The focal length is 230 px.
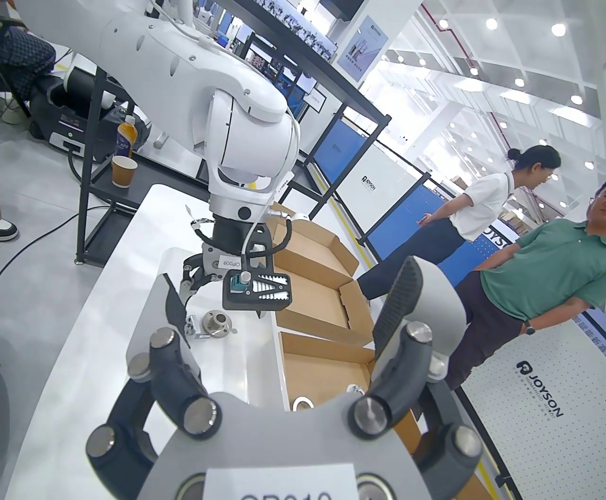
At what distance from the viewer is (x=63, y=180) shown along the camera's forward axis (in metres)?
1.043

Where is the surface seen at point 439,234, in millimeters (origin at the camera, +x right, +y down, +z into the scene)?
(836, -69, 1338)

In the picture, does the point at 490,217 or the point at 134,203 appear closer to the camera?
the point at 134,203

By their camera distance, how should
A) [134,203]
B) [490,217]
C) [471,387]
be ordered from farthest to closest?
[471,387], [490,217], [134,203]

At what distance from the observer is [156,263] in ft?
1.355

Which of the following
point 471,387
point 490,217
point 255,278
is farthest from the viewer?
point 471,387

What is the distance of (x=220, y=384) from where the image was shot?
1.123ft

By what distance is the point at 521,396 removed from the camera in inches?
51.30

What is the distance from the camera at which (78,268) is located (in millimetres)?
840

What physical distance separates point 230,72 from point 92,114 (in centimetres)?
63.1

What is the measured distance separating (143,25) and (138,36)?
0.043 feet

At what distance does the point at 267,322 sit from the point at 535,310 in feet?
3.916

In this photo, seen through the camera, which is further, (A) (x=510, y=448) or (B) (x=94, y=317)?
(A) (x=510, y=448)

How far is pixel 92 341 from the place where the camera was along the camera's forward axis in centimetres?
28.3

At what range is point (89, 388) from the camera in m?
0.251

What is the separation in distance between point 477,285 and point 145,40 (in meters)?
1.425

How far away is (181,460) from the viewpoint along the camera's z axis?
0.048m

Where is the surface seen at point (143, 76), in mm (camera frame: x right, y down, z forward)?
(-169, -184, 232)

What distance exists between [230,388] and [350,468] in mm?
362

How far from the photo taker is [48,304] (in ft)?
2.324

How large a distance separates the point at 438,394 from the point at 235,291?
17.9cm

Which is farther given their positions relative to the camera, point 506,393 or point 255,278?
point 506,393

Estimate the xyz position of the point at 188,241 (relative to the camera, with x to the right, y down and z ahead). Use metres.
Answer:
(-0.242, -0.009, 0.498)
